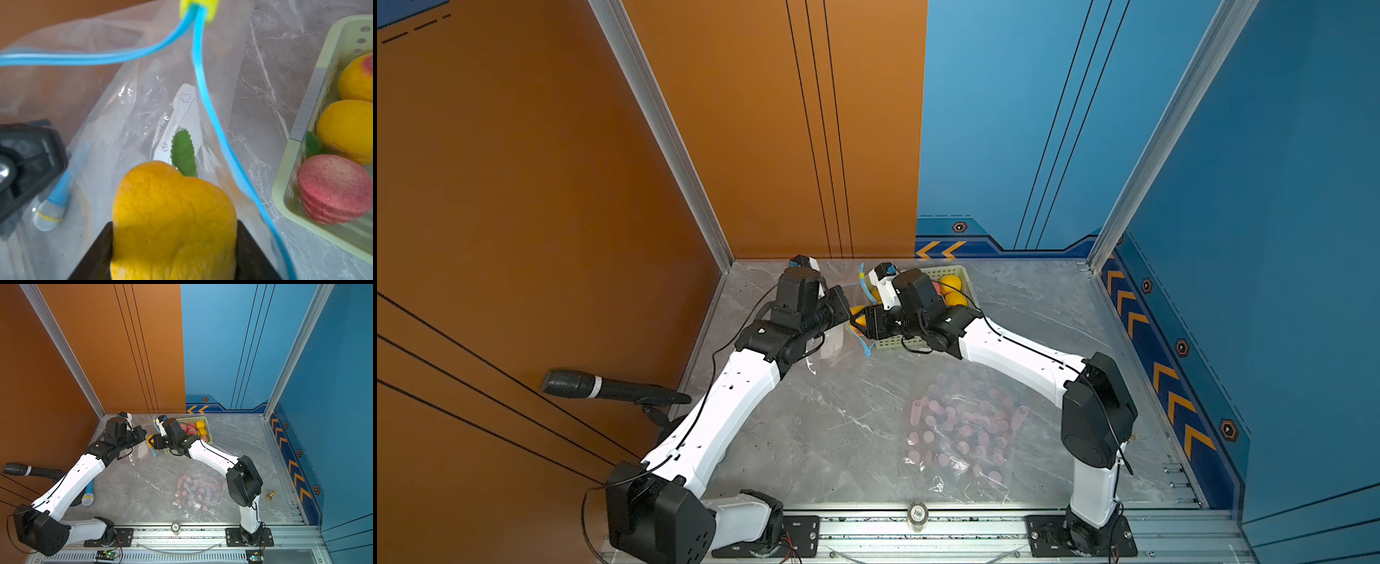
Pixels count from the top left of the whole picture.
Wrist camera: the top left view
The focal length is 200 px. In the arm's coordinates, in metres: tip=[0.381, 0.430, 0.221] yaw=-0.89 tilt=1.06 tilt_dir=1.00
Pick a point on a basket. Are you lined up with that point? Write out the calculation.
Basket: at (307, 105)
Spot straight below the gripper: (176, 232)
Offset right in the image ~ 0.086 m
Offset up in the image ~ 0.111 m
Image right, in the arm's axes = (cos(yaw), sin(yaw)) = (cos(-0.89), sin(-0.89)) = (0.629, -0.777)
Image up, in the arm's axes = (-sin(yaw), cos(yaw)) = (0.777, 0.629)
Move = offset right * image right + offset up * image up = 0.086 * (0.629, -0.777) + 0.111 * (0.777, 0.629) = (0.140, 0.003) m
Target = tip + move = (0.381, 0.430) + (0.140, 0.003) = (0.521, 0.433) m
Distance to move = sqrt(0.140**2 + 0.003**2) = 0.140 m
Lined up (within 0.02 m)? 0.140 >= 0.02, so no
